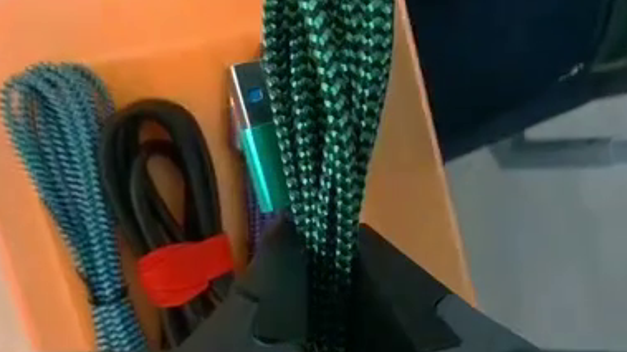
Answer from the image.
### What's the camera's distance to the spot at pixel <103, 276>? Measure in centimetres. No need to be exact. Format: JSON
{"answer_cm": 14}

### What's the camera's distance to the spot at pixel <435, 199>? Measure in centimetres. No need to be exact. Format: JSON
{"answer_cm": 19}

### What's the camera's distance to the spot at pixel <581, 290>? Measure in centimetres. No need to be exact. Format: JSON
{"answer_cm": 138}

### What's the camera's distance to the spot at pixel <70, 151>? Measure in centimetres. No need to be exact. Format: JSON
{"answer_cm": 13}

### What's the camera's distance to the spot at pixel <533, 218>? Measure in centimetres. No need to be exact. Format: JSON
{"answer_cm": 130}

